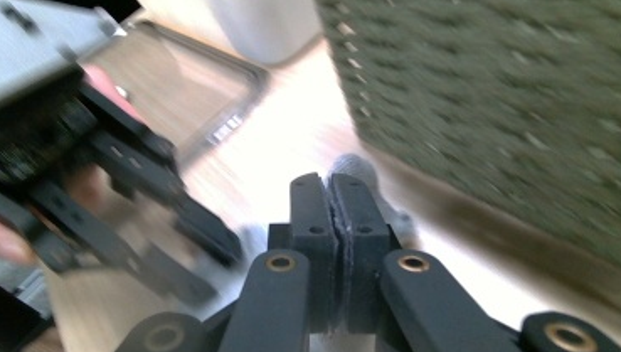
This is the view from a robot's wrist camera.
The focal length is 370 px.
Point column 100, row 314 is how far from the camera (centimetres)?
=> Roughly 20.2 centimetres.
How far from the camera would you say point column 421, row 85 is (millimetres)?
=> Roughly 146 millimetres.
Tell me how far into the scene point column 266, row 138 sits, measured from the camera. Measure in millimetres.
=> Roughly 244 millimetres.
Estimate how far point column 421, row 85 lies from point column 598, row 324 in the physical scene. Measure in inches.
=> Roughly 4.1 inches.
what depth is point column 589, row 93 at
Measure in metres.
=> Roughly 0.102 metres.
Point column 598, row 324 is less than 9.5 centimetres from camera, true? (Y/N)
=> N.
